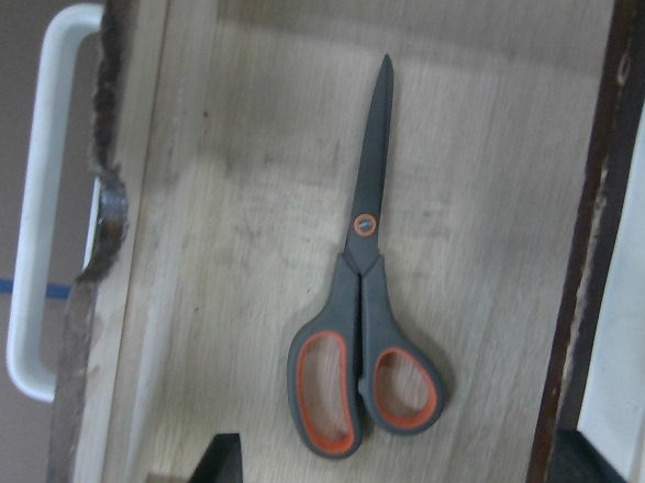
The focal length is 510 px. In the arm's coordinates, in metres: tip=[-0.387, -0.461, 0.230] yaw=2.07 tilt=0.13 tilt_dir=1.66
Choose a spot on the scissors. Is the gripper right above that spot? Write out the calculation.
Scissors: at (355, 324)
Where the gripper would land: (355, 344)
Offset right in the image ≈ 0.000 m
Offset up in the image ≈ 0.009 m
Image right, in the arm's axes = (cos(yaw), sin(yaw)) = (cos(2.07), sin(2.07)) = (-0.479, 0.878)
Image up, in the arm's axes = (-sin(yaw), cos(yaw)) = (-0.878, -0.479)
Move = offset right × image right + offset up × image up = 0.000 × (-0.479, 0.878) + 0.009 × (-0.878, -0.479) = (-0.008, -0.004) m
Target = tip + move = (-0.387, -0.461) + (-0.008, -0.004) = (-0.395, -0.465) m
Distance to move = √((-0.008)² + (-0.004)²) = 0.009 m
Lined up (within 0.02 m)? 0.009 < 0.02, so yes
